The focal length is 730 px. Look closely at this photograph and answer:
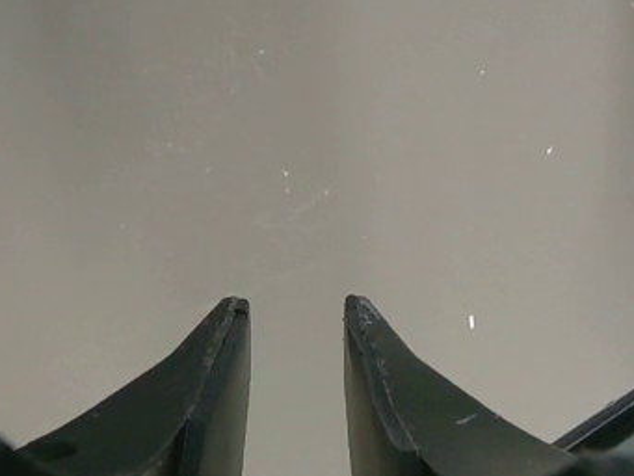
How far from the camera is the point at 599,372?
1.484ft

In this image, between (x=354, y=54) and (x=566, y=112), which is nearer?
(x=354, y=54)

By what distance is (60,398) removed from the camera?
0.242 metres

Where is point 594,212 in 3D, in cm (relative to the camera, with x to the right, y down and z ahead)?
(14.6, -1.4, 38.9)

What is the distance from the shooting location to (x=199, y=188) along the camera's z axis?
0.246 m

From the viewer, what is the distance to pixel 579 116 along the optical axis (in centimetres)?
35.4

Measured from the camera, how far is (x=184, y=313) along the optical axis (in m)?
0.260

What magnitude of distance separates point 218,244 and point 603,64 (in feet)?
0.703

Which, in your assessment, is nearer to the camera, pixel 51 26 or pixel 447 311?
pixel 51 26

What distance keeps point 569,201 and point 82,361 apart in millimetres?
252

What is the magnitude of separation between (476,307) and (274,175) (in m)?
0.145

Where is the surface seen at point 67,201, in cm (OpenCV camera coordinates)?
(-7.7, -1.1, 22.1)

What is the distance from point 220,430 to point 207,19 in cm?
16.9

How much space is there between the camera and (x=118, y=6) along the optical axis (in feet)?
0.686

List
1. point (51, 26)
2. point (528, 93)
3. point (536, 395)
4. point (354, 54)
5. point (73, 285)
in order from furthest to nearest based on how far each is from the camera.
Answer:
point (536, 395) → point (528, 93) → point (354, 54) → point (73, 285) → point (51, 26)

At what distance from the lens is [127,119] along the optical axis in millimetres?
223

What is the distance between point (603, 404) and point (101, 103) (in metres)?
0.383

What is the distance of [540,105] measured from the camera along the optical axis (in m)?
0.334

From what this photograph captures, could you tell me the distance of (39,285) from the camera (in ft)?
0.737

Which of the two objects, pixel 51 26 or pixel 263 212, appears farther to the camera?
pixel 263 212

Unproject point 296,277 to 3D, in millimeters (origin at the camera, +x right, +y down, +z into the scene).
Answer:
(-8, 15, 285)

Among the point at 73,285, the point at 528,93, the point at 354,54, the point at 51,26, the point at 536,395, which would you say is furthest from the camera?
the point at 536,395

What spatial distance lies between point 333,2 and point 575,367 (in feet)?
0.923
